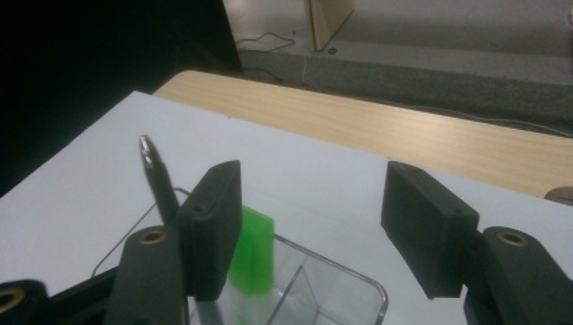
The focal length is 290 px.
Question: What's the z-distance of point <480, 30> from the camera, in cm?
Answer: approx. 155.0 cm

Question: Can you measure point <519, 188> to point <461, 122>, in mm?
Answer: approx. 94 mm

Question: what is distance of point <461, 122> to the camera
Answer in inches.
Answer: approx. 12.8 in

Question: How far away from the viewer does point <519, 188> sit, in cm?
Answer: approx. 26.0 cm

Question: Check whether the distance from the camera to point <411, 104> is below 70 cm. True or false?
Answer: false

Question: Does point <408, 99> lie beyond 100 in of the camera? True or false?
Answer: false

